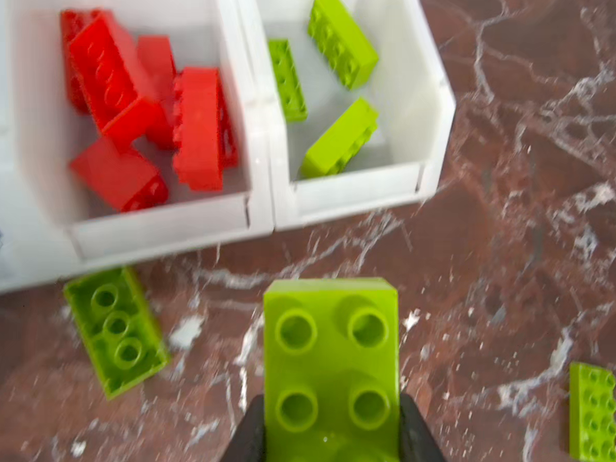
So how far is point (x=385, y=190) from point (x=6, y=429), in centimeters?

around 25.6 cm

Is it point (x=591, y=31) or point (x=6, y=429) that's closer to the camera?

point (x=6, y=429)

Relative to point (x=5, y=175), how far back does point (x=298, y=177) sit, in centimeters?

around 9.9 cm

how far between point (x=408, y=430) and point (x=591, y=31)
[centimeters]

around 48.1 cm

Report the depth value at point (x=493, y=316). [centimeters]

around 26.9 cm

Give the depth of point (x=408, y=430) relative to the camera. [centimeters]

around 7.8 cm

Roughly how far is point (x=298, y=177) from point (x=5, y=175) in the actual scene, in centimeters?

around 16.1 cm

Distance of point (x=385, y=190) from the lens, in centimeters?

around 23.6 cm

